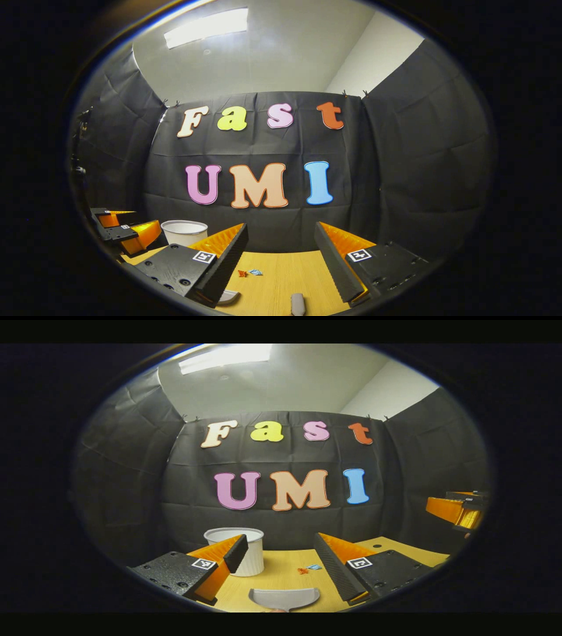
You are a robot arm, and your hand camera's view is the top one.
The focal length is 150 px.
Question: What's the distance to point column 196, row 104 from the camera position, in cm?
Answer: about 107.2cm

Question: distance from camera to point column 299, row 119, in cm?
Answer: about 100.9cm

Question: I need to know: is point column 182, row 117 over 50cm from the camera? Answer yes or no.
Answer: yes

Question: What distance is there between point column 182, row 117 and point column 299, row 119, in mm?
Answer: about 1042mm

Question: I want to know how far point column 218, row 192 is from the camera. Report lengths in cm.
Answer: about 85.4cm

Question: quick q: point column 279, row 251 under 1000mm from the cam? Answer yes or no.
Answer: yes

